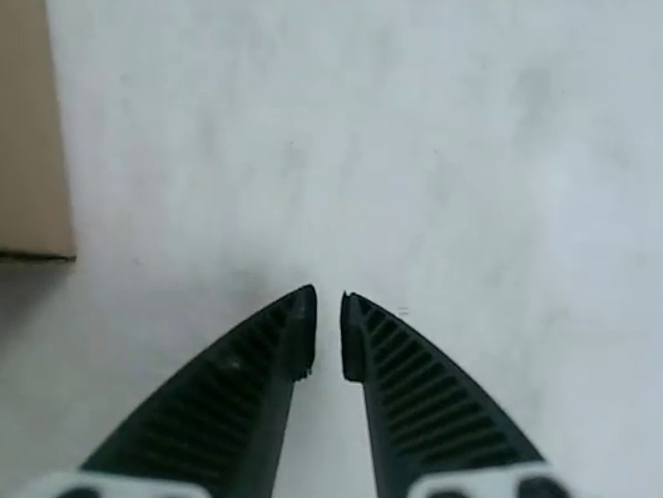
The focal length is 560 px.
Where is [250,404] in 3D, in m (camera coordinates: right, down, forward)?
(-0.014, 0.028, 0.101)

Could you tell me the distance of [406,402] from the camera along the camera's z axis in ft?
0.331

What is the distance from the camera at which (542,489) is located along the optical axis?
3.14 inches

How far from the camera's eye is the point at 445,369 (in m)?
0.107

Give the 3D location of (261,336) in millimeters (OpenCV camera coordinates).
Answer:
(-15, 18, 118)

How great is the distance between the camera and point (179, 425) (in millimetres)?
95

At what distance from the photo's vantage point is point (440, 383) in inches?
4.10

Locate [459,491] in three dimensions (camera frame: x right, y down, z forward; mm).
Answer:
(18, 34, 79)

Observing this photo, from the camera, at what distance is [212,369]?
10.8 centimetres

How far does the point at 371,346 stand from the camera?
4.59 inches

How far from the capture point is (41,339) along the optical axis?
17.8cm

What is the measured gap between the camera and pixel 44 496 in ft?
0.254
